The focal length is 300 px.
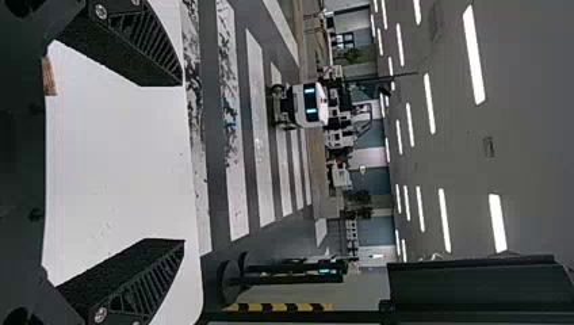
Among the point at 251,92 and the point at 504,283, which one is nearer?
the point at 504,283

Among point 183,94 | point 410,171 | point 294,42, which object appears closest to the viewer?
point 183,94

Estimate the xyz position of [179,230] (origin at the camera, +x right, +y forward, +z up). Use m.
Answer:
(-0.204, 0.534, -0.127)

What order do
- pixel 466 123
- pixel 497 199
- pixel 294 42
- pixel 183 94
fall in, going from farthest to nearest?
pixel 294 42 → pixel 466 123 → pixel 497 199 → pixel 183 94

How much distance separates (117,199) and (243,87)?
9.142 feet

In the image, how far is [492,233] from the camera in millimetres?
3792

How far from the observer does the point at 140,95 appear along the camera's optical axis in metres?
0.473

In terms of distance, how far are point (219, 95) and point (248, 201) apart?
104.1cm

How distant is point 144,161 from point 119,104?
0.093 metres

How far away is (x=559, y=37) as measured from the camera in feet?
7.495

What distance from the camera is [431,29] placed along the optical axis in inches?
216.60

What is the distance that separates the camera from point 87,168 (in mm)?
367

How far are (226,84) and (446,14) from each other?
4.005m

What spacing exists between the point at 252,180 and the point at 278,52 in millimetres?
2650

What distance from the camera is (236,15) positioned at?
306.2 cm

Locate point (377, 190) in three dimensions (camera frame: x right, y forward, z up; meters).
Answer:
(3.931, 13.538, -1.337)

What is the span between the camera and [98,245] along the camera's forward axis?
0.369m

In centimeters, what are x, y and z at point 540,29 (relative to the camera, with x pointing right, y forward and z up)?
(211.3, 247.7, 112.2)

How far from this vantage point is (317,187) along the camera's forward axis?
6.831 m

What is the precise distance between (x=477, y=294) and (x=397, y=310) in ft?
1.179

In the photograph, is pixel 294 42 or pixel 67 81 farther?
pixel 294 42

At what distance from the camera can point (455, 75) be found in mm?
4541

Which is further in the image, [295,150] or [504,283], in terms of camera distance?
[295,150]
